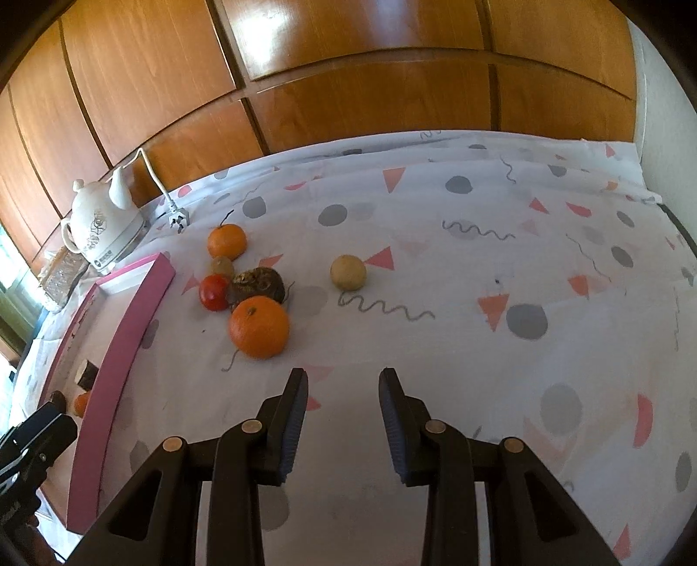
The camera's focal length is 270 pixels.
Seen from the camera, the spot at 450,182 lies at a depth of 24 centimeters.
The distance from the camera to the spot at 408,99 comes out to 30 centimeters.
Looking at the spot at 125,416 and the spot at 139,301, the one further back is the spot at 139,301.
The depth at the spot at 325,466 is 11 centimeters.
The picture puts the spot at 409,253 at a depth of 20 centimeters.
